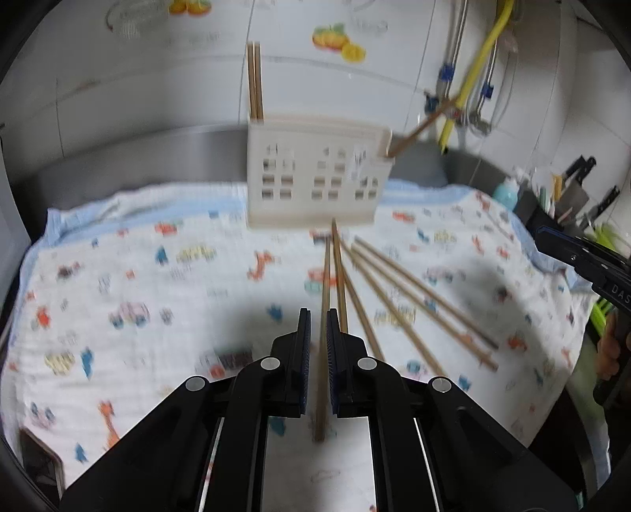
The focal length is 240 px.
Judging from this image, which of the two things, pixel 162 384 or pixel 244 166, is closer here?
pixel 162 384

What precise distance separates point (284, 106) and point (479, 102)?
45.9cm

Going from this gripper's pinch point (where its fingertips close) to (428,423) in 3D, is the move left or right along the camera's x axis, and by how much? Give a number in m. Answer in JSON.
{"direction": "right", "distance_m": 0.036}

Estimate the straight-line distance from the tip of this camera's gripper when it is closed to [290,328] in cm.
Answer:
9.7

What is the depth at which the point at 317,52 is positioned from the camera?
0.936ft

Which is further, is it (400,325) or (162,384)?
(400,325)

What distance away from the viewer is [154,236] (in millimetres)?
271

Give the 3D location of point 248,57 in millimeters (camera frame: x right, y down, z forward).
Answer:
(-84, -239, 213)

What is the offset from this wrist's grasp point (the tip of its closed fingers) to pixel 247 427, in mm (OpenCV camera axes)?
(-18, 11, -80)

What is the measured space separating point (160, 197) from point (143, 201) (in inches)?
1.13

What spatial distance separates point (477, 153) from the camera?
0.562 meters

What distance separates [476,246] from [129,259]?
0.547 metres

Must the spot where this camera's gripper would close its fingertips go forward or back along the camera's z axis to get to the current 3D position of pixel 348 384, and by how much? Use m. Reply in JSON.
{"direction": "back", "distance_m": 0.057}

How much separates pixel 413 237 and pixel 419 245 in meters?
0.019

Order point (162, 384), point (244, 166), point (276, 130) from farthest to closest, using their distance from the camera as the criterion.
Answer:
point (244, 166) > point (276, 130) > point (162, 384)

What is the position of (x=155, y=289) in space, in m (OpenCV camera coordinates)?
(-0.173, 0.037, 0.215)

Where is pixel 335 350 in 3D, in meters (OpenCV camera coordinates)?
(0.007, 0.037, 0.088)

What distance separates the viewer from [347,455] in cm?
13.7

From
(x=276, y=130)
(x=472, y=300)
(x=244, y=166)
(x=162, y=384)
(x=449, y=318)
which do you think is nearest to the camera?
(x=162, y=384)

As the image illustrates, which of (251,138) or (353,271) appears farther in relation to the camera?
(353,271)

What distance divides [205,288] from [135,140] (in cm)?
25.3

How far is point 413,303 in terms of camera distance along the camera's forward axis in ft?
0.853

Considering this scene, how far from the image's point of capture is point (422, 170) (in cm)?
50.5

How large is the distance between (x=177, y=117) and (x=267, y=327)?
328mm

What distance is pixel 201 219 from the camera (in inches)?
12.23

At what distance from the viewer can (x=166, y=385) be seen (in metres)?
0.150

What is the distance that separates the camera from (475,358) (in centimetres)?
21.3
